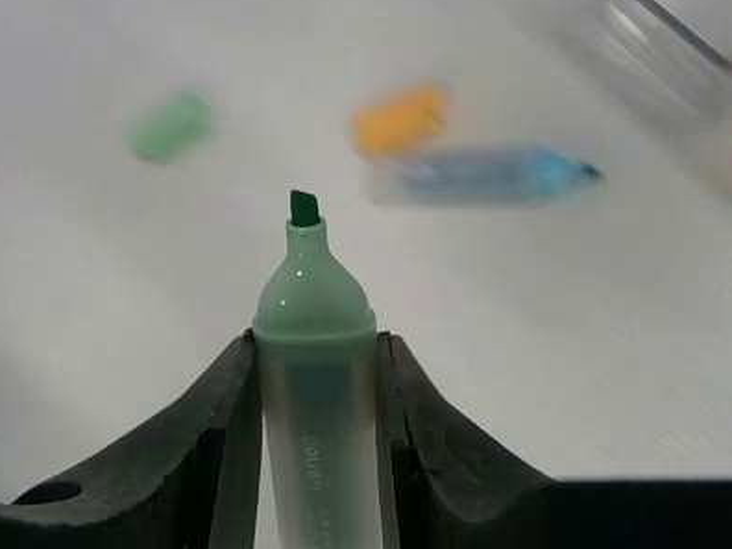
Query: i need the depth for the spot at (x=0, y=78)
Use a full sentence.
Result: The distance from the camera to the spot at (x=0, y=78) is 46.5cm.
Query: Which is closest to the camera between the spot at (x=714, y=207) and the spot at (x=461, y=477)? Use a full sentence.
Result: In this photo, of the spot at (x=714, y=207) and the spot at (x=461, y=477), the one closer to the camera is the spot at (x=461, y=477).
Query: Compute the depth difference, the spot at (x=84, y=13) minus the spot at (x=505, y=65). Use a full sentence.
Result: The range offset of the spot at (x=84, y=13) beyond the spot at (x=505, y=65) is 10.7cm.
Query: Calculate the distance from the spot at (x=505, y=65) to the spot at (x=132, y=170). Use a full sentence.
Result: The distance separating the spot at (x=505, y=65) and the spot at (x=132, y=170) is roughly 21.5cm.
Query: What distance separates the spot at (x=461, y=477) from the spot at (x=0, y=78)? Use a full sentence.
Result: A straight line from the spot at (x=461, y=477) to the spot at (x=0, y=78) would be 48.3cm long.
